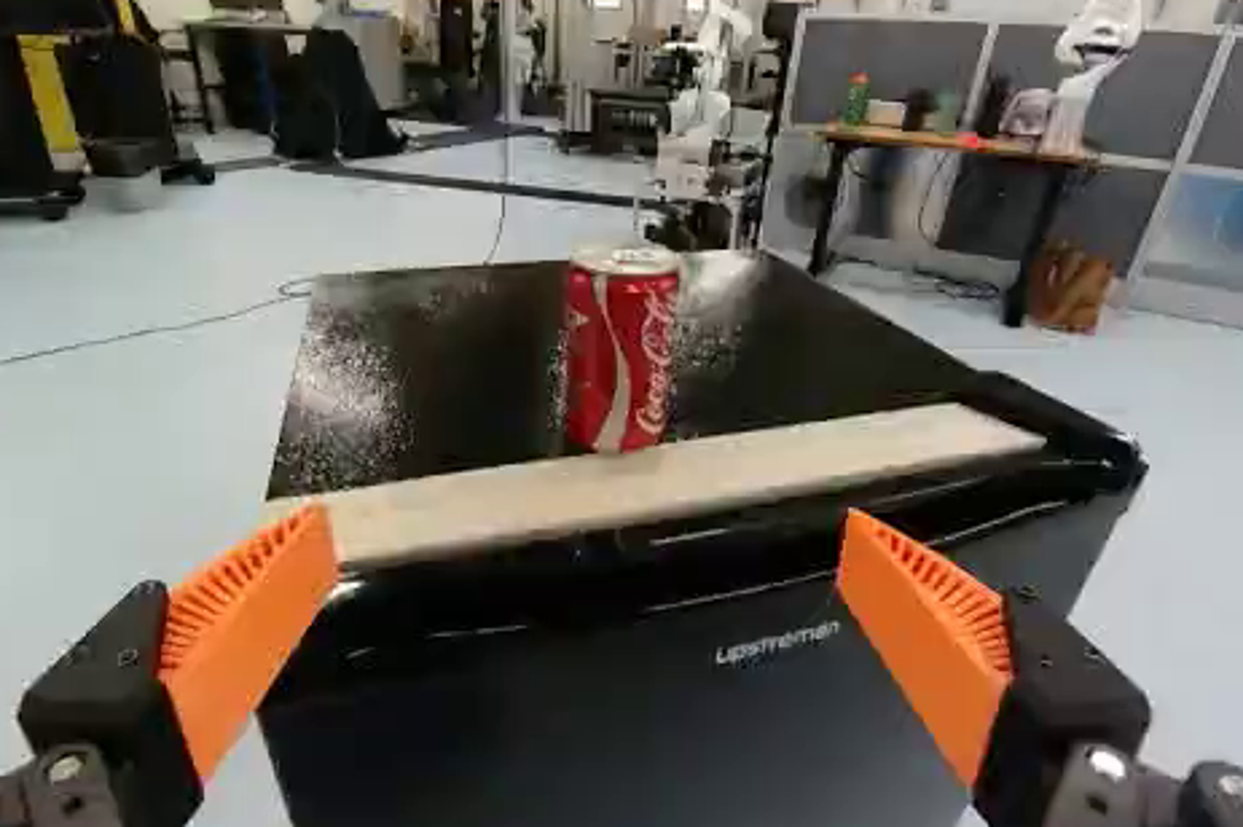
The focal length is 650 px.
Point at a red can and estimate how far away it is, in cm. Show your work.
Location: (618, 291)
Endpoints: (567, 349), (669, 349)
Span in pixels = 669 - 567 = 102 px
Real span: about 5.2 cm
Depth = focal length * real span / span in pixels = 650 * 5.2 / 102 = 33.1 cm
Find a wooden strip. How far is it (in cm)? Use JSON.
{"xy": [422, 519], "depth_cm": 30.5}
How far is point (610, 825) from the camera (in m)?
0.355
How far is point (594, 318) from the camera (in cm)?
31.7
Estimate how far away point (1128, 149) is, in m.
2.929
